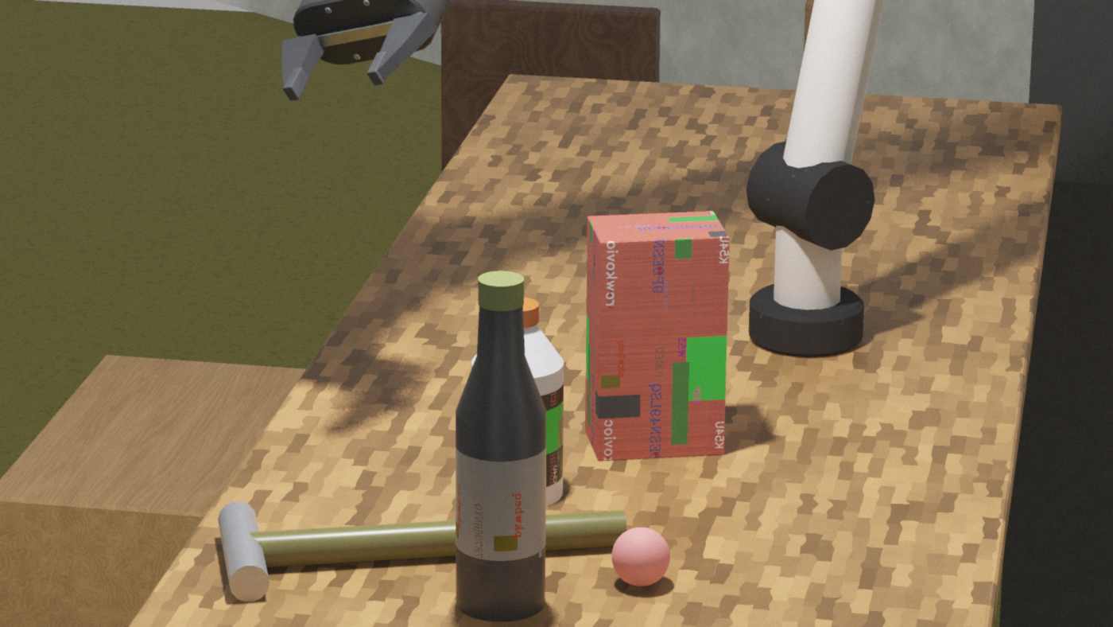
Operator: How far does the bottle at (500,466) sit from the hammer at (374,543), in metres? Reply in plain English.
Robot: They're about 0.16 meters apart.
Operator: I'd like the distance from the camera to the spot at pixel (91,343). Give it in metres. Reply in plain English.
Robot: Close to 5.29 meters.
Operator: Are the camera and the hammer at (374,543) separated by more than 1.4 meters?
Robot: Yes
